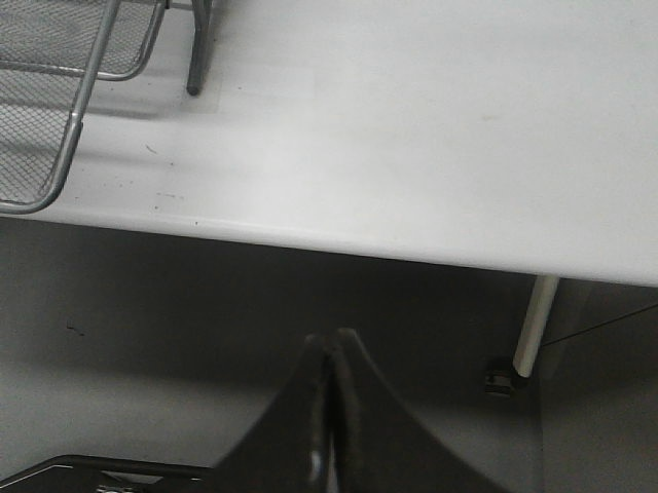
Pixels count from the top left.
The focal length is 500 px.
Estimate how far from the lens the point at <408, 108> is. 41.6 cm
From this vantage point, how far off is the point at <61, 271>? 109.8 cm
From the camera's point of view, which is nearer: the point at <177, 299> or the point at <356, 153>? the point at <356, 153>
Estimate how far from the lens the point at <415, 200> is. 38.6 cm
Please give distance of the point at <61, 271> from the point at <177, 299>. 26.0 cm
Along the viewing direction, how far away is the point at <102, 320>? 106.5 cm
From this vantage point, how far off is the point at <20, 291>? 108.5 cm
